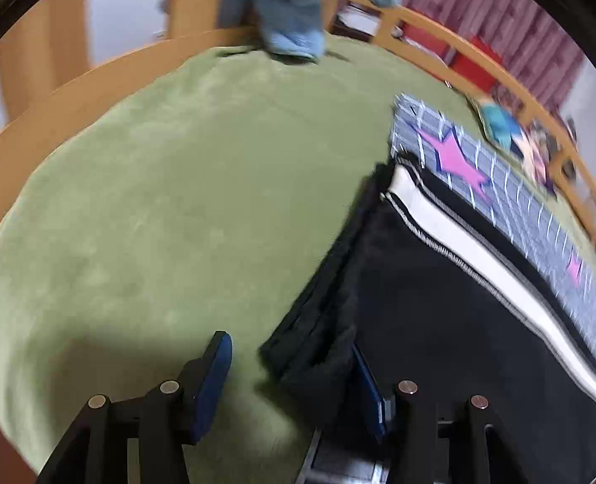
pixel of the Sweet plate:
Can't see any Sweet plate.
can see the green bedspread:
Yes.
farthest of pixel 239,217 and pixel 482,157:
Pixel 482,157.
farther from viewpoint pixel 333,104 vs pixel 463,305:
Pixel 333,104.
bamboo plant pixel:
No bamboo plant in view.
